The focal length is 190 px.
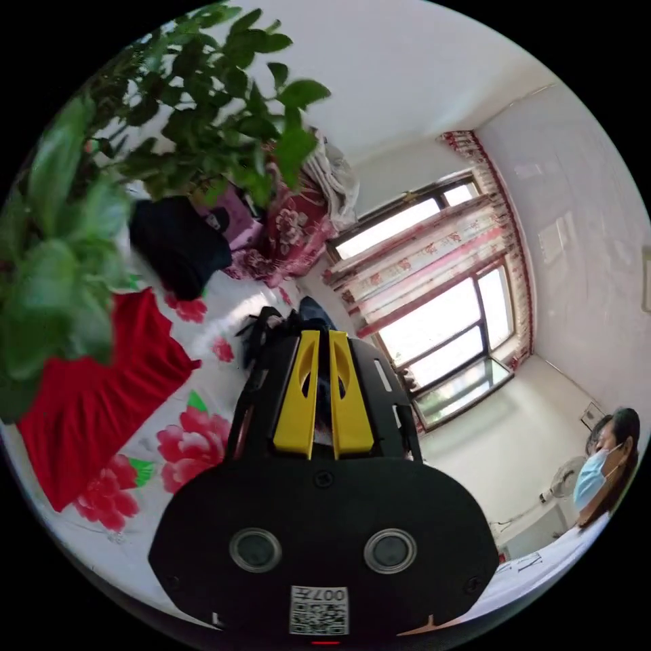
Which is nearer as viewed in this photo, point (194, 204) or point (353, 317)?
point (194, 204)

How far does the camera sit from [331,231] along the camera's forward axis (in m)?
1.239

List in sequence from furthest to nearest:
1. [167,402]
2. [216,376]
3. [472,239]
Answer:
[472,239]
[216,376]
[167,402]

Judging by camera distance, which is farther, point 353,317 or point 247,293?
point 353,317

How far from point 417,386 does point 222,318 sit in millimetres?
3137

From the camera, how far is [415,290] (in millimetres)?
1993

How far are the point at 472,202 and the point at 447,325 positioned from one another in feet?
5.615

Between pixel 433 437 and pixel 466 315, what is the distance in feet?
6.343

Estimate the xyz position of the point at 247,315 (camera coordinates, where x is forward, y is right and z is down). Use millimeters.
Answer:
(726, -321, -63)

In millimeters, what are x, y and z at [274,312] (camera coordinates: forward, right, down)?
(758, -215, -78)

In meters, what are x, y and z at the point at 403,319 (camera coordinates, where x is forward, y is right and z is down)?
(2.426, 1.018, -0.165)

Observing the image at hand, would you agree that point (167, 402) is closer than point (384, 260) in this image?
Yes

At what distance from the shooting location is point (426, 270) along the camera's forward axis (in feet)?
6.210

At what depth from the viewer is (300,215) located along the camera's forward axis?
768 mm

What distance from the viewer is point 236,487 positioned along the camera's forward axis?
0.041 metres

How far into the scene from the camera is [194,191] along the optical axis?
51.7cm

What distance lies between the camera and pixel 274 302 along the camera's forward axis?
107.7 centimetres

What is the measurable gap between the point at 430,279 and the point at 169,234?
7.425 feet

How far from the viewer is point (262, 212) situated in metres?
0.709

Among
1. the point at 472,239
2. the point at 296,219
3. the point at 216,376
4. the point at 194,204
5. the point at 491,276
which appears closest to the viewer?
the point at 216,376

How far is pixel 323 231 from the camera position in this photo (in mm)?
1103

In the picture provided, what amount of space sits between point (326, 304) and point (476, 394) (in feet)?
9.244

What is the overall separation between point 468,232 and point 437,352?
1.767 m
